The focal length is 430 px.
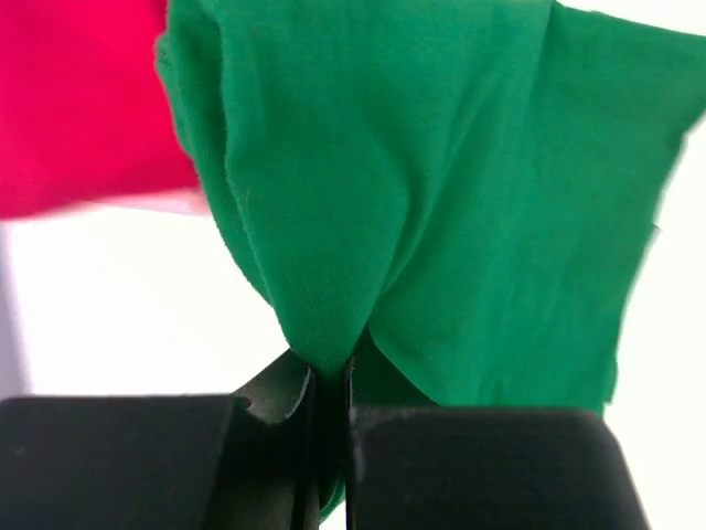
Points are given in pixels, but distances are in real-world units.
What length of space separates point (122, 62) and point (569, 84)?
0.227 m

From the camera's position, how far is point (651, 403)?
231mm

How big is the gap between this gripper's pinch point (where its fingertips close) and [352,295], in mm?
44

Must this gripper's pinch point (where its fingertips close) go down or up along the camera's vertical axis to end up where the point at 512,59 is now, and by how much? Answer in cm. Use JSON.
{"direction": "up", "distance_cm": 10.2}

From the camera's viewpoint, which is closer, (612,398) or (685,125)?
(685,125)

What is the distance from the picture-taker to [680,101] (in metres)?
0.175

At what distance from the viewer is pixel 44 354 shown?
14.04 inches

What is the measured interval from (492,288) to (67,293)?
0.323 meters

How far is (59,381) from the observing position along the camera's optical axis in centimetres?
35.9

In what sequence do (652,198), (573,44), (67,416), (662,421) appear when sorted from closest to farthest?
1. (67,416)
2. (573,44)
3. (652,198)
4. (662,421)

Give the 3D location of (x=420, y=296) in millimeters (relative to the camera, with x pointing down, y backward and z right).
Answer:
(10, -162, 23)

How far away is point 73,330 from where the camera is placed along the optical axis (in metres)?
0.341

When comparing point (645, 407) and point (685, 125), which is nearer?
point (685, 125)

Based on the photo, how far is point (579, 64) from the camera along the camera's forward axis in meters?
0.170

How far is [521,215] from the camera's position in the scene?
184 mm

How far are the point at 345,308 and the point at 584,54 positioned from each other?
0.478 ft

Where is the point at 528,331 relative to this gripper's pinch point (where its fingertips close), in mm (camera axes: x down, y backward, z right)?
(6, -57, 89)

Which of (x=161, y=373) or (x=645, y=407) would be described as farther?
(x=161, y=373)

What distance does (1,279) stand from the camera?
0.352 metres

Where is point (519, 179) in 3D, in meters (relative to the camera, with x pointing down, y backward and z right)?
(-0.037, -0.178, 0.066)

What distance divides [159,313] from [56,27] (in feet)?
0.605

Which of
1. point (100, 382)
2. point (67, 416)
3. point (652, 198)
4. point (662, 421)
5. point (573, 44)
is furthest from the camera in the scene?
point (100, 382)

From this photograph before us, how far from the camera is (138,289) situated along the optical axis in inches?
12.32

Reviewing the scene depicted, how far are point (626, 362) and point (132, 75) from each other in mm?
311

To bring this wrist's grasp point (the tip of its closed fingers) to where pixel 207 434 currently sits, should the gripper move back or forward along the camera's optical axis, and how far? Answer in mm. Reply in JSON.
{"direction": "back", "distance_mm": 116}

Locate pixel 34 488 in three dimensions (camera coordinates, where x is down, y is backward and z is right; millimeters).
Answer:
(15, -29, -22)
